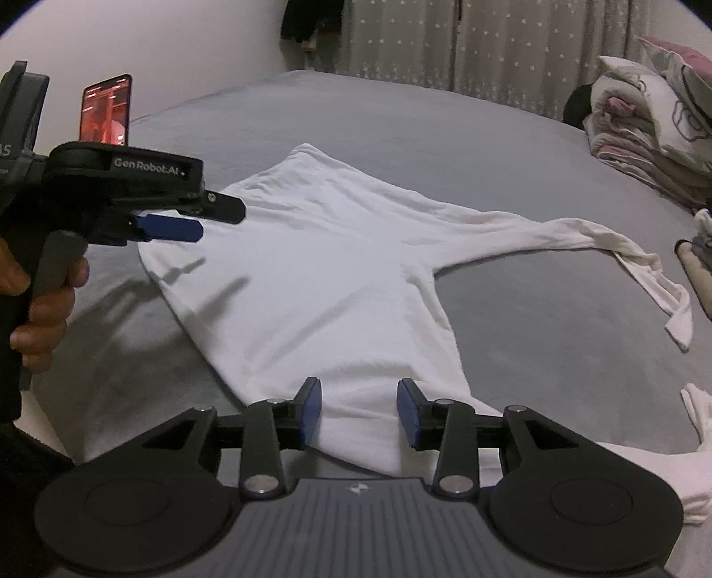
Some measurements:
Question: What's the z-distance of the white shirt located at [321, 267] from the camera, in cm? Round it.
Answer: about 26 cm

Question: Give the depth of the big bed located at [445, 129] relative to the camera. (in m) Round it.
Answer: about 0.64 m

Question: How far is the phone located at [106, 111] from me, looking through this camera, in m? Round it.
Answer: about 0.26 m

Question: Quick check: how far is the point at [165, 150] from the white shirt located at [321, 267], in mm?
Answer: about 538 mm

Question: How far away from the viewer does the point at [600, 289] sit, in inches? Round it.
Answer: about 10 in

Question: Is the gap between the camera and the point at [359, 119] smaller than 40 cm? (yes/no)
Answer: no

